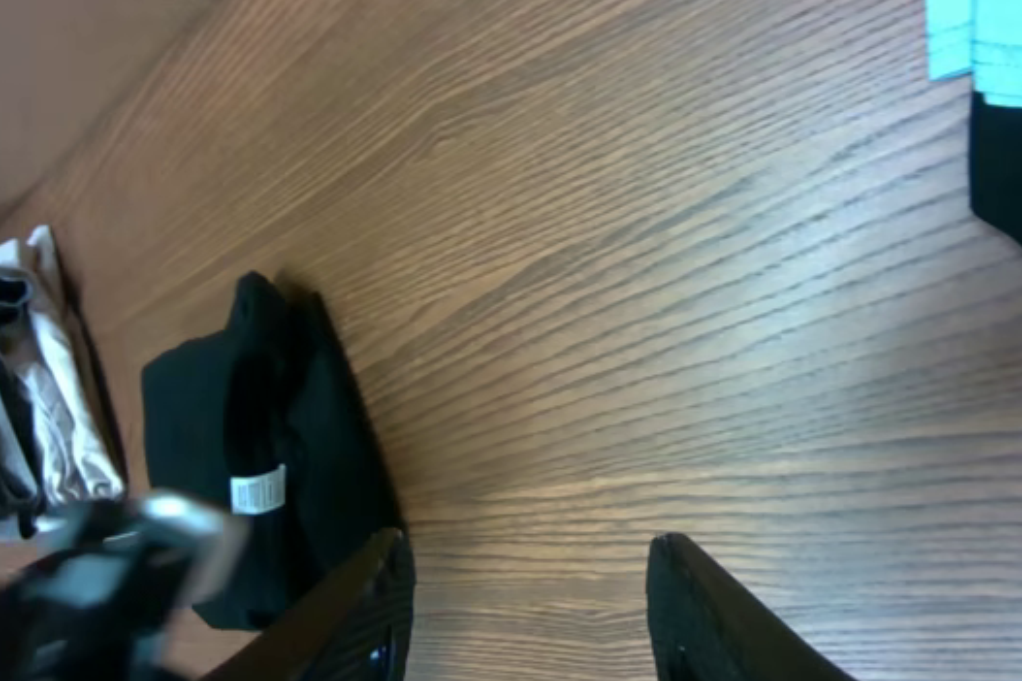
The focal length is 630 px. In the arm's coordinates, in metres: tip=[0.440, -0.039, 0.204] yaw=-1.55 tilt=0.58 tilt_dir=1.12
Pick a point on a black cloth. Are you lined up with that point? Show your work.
Black cloth: at (251, 396)
Going straight down, the gripper lands at: (773, 342)
Offset right in the image ≈ -0.312 m
Offset up in the image ≈ -0.062 m
Image right, in the arm's axes = (cos(yaw), sin(yaw)) = (cos(-1.55), sin(-1.55)) = (0.021, -1.000)
Image up, in the arm's axes = (-sin(yaw), cos(yaw)) = (1.000, 0.021)
Move = offset right · image right + offset up · image up = -0.312 · (0.021, -1.000) + (-0.062) · (1.000, 0.021) = (-0.069, 0.311) m
Target = tip + move = (0.440, -0.039) + (-0.069, 0.311) = (0.371, 0.272) m
Distance to move = √((-0.069)² + 0.311²) = 0.319 m
Lined up (within 0.02 m)? 0.319 ≥ 0.02, so no
